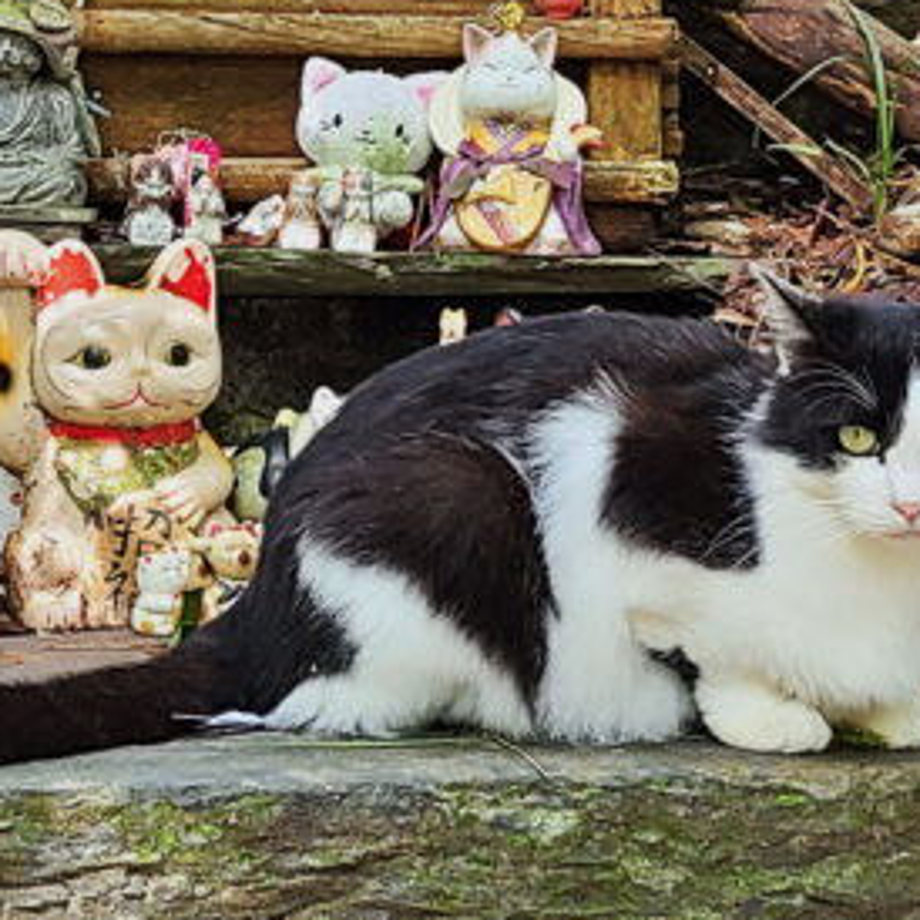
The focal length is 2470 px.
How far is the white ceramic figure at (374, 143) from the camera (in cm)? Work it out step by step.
Edge pixels: (380, 70), (381, 238)
Physical span ≈ 27.7 cm
Span in pixels = √((381 − 380)² + (238 − 70)²) = 168 px
Distance = focal length × physical span ÷ span in pixels = 2470 × 27.7 ÷ 168 = 407.3 cm
